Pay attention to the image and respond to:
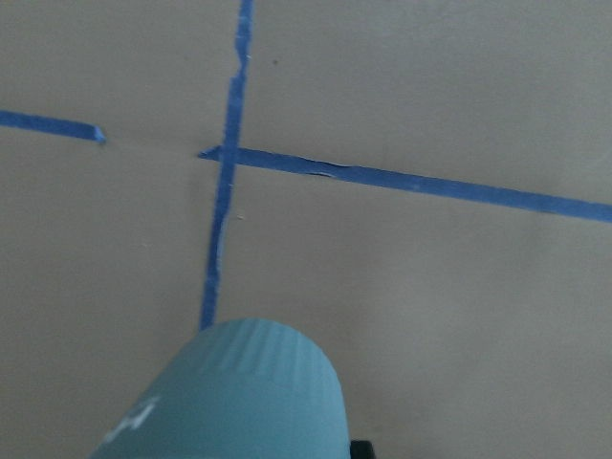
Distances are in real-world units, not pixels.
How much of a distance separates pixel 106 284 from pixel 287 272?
118mm

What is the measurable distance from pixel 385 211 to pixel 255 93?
4.15 inches

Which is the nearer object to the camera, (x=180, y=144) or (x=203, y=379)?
(x=203, y=379)

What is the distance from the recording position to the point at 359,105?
0.260 meters

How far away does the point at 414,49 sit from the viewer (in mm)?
254

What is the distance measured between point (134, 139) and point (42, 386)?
7.03 inches

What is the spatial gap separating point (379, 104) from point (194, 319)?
175 millimetres

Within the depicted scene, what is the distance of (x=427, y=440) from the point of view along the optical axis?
0.276m

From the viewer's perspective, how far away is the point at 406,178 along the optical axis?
0.262 m

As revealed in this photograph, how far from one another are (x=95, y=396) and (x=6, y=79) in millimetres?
212

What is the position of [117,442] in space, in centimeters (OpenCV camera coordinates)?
(-4.5, 5.0, 10.3)

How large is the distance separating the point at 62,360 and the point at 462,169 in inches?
11.16

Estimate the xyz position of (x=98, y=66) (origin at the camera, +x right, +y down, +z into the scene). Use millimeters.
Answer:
(-128, -99, 271)

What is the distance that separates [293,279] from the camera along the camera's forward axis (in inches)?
10.78

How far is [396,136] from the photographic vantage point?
260 millimetres

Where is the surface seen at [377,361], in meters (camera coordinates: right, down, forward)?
(0.043, 0.083, 0.274)

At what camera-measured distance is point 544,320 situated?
263 millimetres

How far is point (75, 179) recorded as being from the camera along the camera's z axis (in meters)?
0.280

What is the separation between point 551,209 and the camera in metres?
0.256

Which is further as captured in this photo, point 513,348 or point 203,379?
point 513,348
